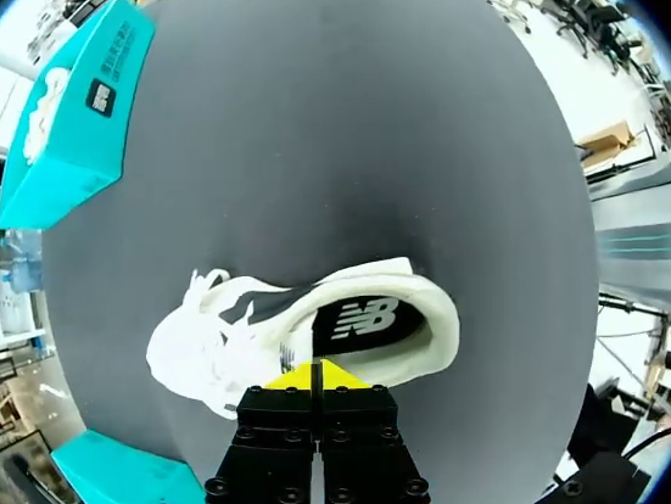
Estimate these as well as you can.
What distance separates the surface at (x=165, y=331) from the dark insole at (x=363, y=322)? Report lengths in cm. The distance is about 18.1 cm.
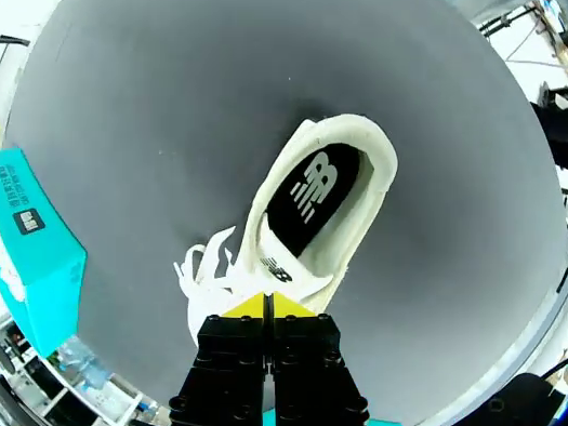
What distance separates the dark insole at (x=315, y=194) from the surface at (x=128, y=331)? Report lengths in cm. The distance is about 38.8 cm.
